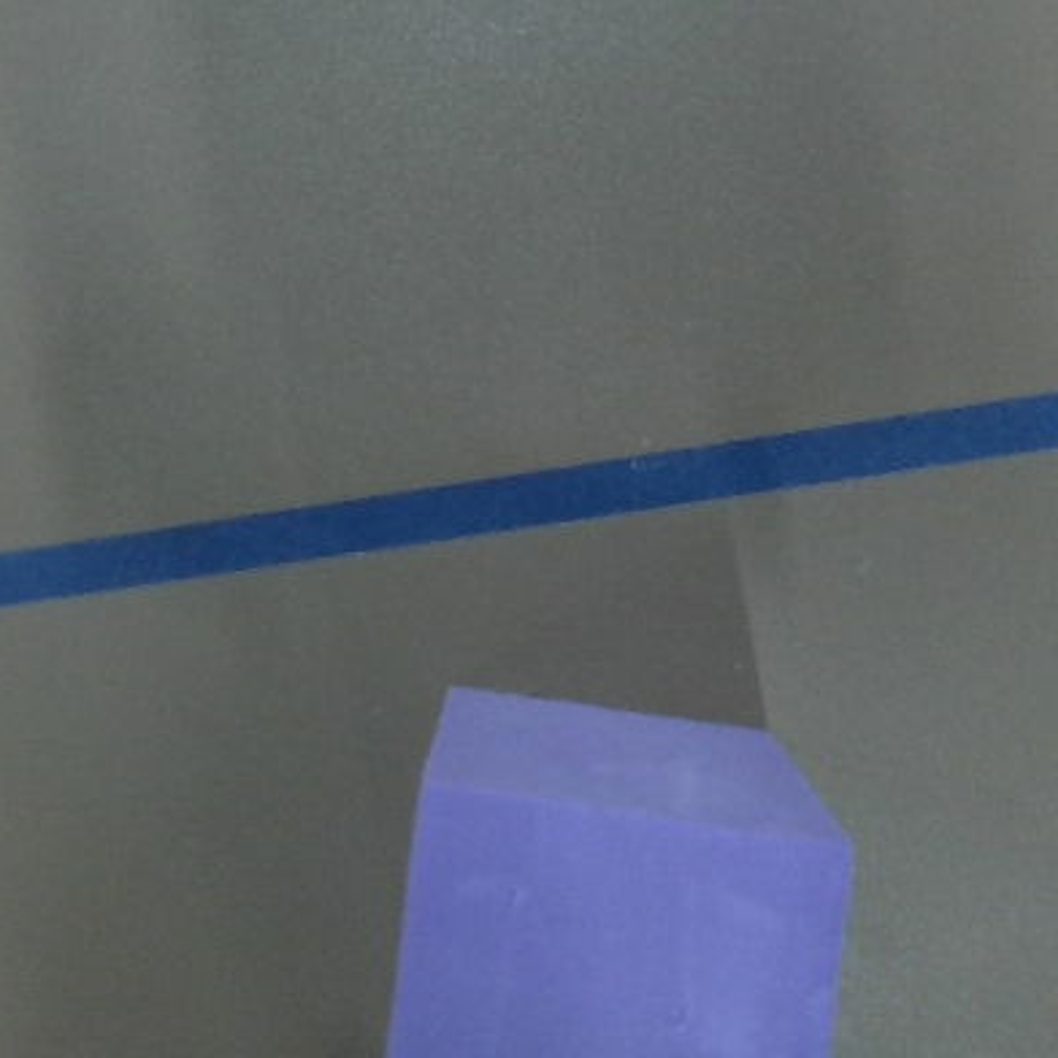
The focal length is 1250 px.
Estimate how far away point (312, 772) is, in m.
0.234
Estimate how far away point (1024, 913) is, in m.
0.230
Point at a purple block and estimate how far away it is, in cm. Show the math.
Position in the image: (631, 894)
Endpoints: (412, 871), (842, 923)
Size in pixels = sqrt((842 - 412)^2 + (923 - 871)^2) = 433 px
True size ≈ 5.8 cm
Distance from the camera = focal length * true size / size in pixels = 1250 * 5.8 / 433 = 16.7 cm
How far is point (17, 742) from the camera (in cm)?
23.6
